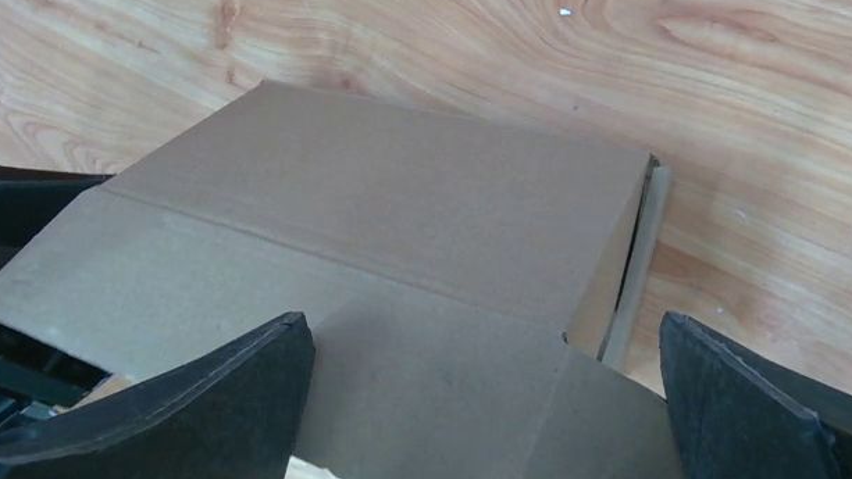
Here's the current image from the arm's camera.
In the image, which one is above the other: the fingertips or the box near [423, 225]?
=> the box near [423, 225]
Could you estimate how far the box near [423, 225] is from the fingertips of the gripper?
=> roughly 50 millimetres
